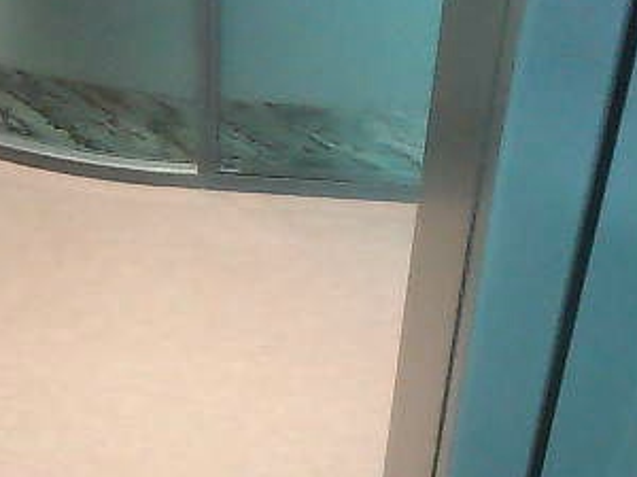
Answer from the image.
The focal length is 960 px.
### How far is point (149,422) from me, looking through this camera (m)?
1.63 meters

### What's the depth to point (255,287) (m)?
2.12 meters

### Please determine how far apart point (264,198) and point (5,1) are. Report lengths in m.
0.79 meters

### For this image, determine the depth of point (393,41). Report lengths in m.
2.66 meters

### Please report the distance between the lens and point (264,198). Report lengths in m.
2.58 meters

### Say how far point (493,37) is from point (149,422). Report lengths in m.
1.49 meters

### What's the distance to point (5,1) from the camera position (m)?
2.59 meters

